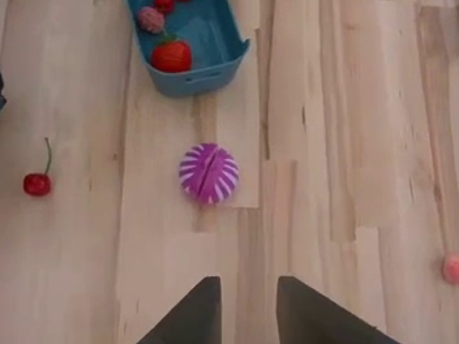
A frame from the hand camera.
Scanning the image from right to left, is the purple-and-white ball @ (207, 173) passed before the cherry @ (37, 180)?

Yes.

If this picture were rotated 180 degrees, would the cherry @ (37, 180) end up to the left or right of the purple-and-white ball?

Right.

